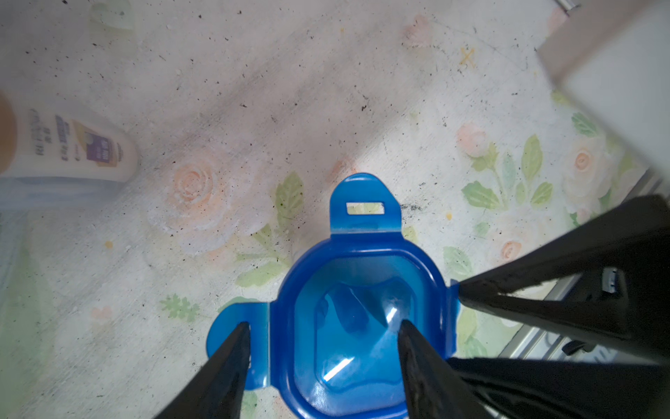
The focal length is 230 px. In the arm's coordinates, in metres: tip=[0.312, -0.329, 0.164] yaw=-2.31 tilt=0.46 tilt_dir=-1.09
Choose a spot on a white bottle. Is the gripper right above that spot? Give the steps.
White bottle: pixel (68, 144)
Spot straight below the gripper: (326, 329)
Error right in the image: about -0.149 m
Error up in the image: about 0.083 m
Image right, in the arm's axes = (cos(yaw), sin(yaw)) = (cos(-2.31), sin(-2.31)) = (-0.674, -0.739)
Image up, in the arm's axes = (-sin(yaw), cos(yaw)) = (0.739, -0.674)
Move = error right * image right + error up * image up = -0.149 * (-0.674, -0.739) + 0.083 * (0.739, -0.674) = (0.162, 0.054) m
Goal = tip + move = (0.312, -0.329) + (0.162, 0.054) = (0.474, -0.275) m
Distance to move = sqrt(0.162^2 + 0.054^2) = 0.171 m
Lined up (within 0.02 m)? 0.171 >= 0.02, so no
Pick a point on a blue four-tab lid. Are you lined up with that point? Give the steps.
Blue four-tab lid: pixel (362, 318)
Spot straight below the gripper: (326, 329)
Error right in the image: about 0.016 m
Error up in the image: about 0.002 m
Image right, in the arm's axes = (cos(yaw), sin(yaw)) = (cos(-2.31), sin(-2.31)) = (-0.674, -0.739)
Image up, in the arm's axes = (-sin(yaw), cos(yaw)) = (0.739, -0.674)
Move = error right * image right + error up * image up = 0.016 * (-0.674, -0.739) + 0.002 * (0.739, -0.674) = (-0.009, -0.013) m
Goal = tip + move = (0.312, -0.329) + (-0.009, -0.013) = (0.303, -0.342) m
Distance to move = sqrt((-0.009)^2 + (-0.013)^2) = 0.016 m
Lined up (within 0.02 m)? 0.016 < 0.02, so yes
